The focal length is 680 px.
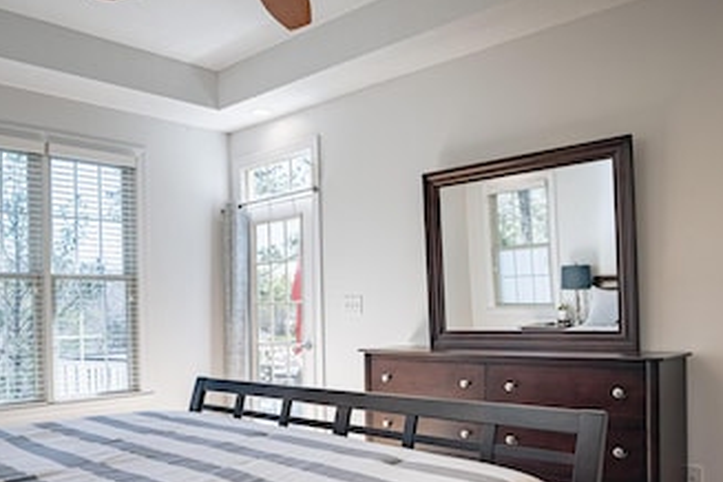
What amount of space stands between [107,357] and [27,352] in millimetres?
517

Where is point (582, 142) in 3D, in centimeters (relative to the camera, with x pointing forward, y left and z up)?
(343, -106, 46)

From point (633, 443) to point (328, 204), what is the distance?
2499 mm

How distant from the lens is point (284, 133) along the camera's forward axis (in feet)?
16.1

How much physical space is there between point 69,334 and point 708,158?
369cm

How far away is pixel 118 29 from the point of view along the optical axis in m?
4.03

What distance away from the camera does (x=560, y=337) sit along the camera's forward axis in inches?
130

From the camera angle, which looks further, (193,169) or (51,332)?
(193,169)

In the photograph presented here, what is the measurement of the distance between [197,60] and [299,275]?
5.11 ft

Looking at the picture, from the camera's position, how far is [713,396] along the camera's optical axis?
2995 millimetres

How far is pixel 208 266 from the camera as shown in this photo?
16.5 feet

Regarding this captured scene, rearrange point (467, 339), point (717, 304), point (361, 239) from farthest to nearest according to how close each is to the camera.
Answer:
point (361, 239)
point (467, 339)
point (717, 304)

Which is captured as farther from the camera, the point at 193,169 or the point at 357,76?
the point at 193,169

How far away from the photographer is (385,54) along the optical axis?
387 centimetres

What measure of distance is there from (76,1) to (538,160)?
8.31 ft

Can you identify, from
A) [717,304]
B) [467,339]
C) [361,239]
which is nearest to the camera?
[717,304]

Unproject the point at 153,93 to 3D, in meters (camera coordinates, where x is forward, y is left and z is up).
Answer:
(4.38, 1.33, 0.91)

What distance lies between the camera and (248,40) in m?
4.29

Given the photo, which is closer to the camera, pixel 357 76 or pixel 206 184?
pixel 357 76

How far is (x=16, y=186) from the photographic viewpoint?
4106 millimetres

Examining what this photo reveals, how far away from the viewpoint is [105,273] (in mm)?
4454

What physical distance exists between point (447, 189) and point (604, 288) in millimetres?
1059

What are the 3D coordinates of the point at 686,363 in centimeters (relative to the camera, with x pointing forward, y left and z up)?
(306, -144, -56)
